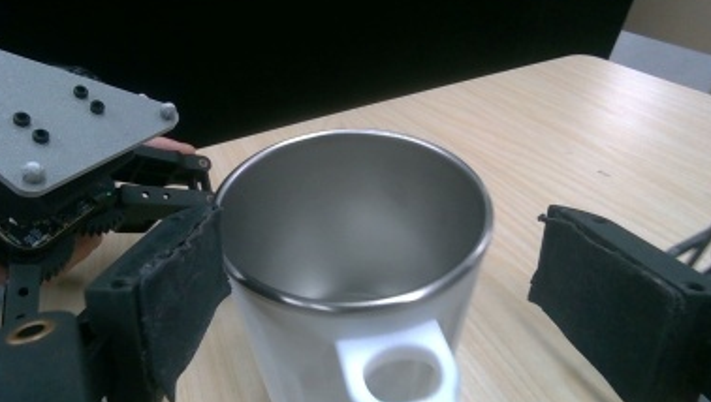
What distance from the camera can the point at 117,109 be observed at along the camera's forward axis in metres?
0.15

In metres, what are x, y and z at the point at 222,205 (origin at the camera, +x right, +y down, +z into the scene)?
(-0.042, 0.001, 0.129)

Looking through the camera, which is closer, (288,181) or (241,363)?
(288,181)

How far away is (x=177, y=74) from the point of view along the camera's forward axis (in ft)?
2.09

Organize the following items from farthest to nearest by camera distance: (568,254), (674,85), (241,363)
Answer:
(674,85), (241,363), (568,254)

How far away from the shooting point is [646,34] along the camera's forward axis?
1497mm

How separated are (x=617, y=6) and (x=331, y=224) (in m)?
1.37

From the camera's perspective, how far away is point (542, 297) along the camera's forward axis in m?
0.10

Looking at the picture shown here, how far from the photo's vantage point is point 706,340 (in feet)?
0.21

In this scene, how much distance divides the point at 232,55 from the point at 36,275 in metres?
0.58

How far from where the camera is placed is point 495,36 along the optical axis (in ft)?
3.18

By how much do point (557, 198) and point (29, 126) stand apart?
0.29 m

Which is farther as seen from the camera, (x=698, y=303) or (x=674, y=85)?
(x=674, y=85)

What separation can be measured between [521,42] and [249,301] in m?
1.12

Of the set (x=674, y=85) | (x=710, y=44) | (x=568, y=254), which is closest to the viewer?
(x=568, y=254)

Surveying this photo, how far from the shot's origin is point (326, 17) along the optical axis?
719 mm

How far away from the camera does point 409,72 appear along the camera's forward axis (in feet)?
2.89

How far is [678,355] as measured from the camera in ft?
0.22

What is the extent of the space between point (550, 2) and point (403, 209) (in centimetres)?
108.6

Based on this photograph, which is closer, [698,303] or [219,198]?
[698,303]

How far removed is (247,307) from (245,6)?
0.66 meters

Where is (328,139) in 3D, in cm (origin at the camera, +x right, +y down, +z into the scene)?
(-1.1, -2.4, 16.0)

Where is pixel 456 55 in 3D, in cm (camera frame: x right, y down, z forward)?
(22.8, -33.1, 93.1)
